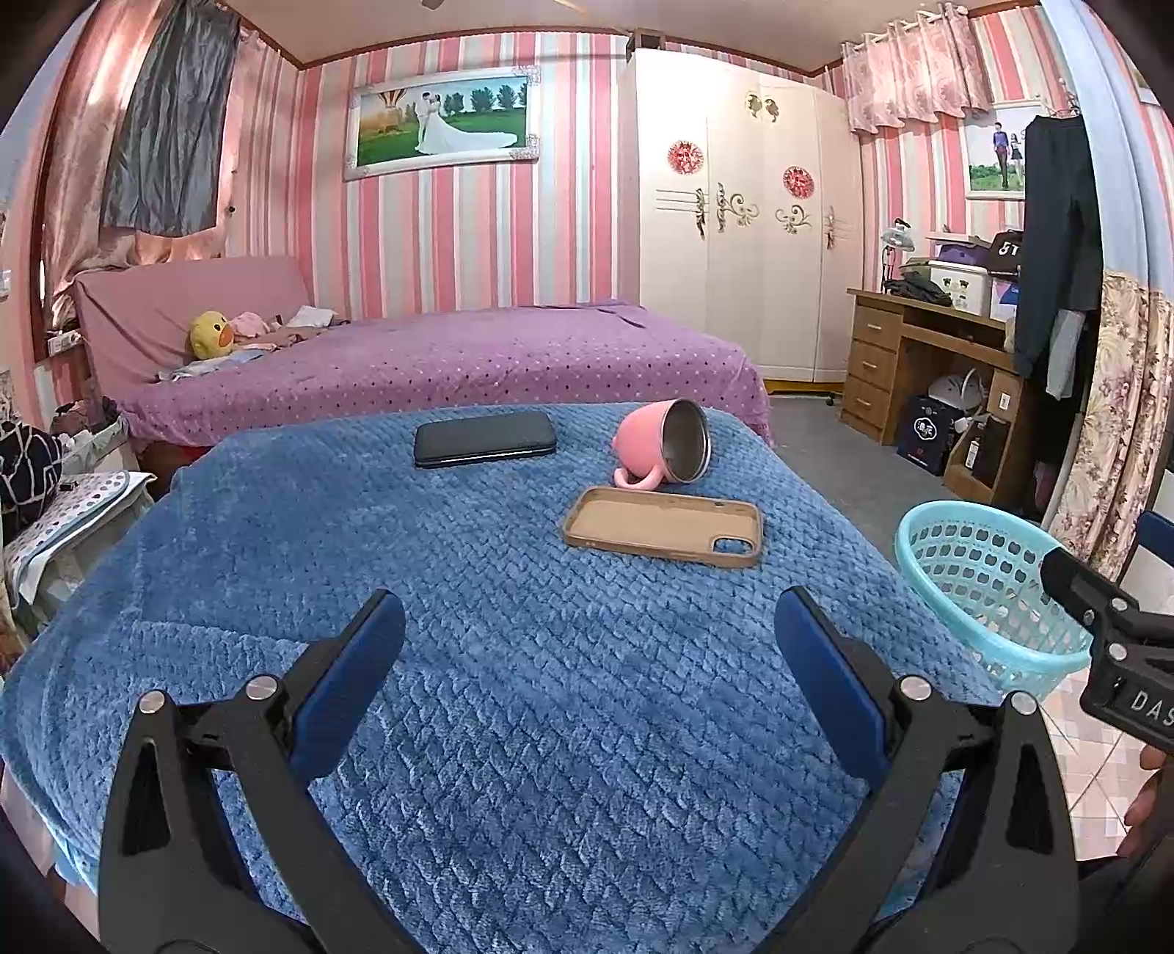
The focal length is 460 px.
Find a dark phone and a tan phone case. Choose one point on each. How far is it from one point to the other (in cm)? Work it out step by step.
Dark phone: pixel (485, 439), depth ≈ 47.5 cm
Tan phone case: pixel (663, 525), depth ≈ 34.8 cm
Offset in the image plane ≈ 18.4 cm
Depth offset = 47.5 − 34.8 = 12.7 cm
Total distance = √(offset in the image plane² + depth offset²) = √(18.4² + 12.7²) = 22.4 cm
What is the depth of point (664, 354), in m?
1.126
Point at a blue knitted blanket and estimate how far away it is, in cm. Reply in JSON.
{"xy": [514, 661], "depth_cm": 22.7}
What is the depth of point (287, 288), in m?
2.306
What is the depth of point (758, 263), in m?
2.353
